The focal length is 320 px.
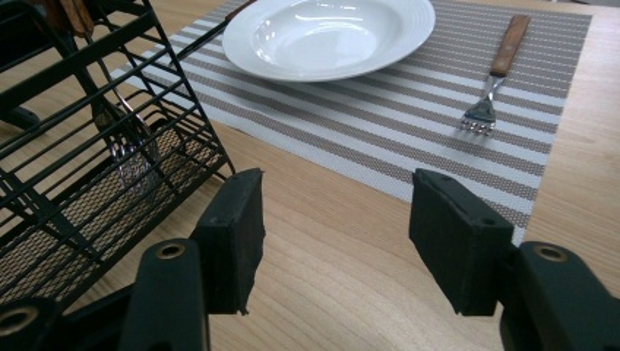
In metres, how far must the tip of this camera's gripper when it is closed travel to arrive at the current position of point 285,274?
0.100

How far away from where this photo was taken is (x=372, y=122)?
26.6 cm

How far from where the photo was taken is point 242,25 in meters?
0.344

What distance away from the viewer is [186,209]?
235mm

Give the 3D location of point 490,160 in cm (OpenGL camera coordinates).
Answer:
(12.9, 1.1, -22.5)

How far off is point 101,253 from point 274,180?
0.121 meters

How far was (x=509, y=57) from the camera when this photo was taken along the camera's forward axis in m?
0.280

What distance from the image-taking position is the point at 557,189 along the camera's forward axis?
0.668 ft

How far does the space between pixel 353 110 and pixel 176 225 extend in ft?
0.561

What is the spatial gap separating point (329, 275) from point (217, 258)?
12.9cm

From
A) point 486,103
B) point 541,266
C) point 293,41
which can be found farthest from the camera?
point 293,41

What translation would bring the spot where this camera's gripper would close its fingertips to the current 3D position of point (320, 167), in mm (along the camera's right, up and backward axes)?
(0, 12, -130)

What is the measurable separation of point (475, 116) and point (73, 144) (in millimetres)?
378

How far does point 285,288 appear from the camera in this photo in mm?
188

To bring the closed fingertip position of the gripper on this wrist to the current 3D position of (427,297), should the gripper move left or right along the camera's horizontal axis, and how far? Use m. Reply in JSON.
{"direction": "right", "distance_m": 0.056}

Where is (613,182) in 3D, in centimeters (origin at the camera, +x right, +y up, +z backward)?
(19.4, -0.4, -20.1)

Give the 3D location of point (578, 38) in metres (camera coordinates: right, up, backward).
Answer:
(0.256, 0.130, -0.301)

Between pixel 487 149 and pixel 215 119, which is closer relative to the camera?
pixel 487 149

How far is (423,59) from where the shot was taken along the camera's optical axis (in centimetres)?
31.4

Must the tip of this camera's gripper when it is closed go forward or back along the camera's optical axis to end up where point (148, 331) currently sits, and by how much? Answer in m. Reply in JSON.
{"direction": "back", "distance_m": 0.064}

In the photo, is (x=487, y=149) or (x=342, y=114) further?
(x=342, y=114)

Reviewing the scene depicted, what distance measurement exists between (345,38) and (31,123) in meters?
0.329

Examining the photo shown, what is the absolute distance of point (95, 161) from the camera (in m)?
0.297

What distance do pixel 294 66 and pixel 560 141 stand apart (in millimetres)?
234

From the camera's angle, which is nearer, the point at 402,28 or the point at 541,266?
the point at 541,266

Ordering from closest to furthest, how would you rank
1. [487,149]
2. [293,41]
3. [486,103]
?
[487,149] < [486,103] < [293,41]

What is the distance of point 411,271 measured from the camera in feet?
0.605
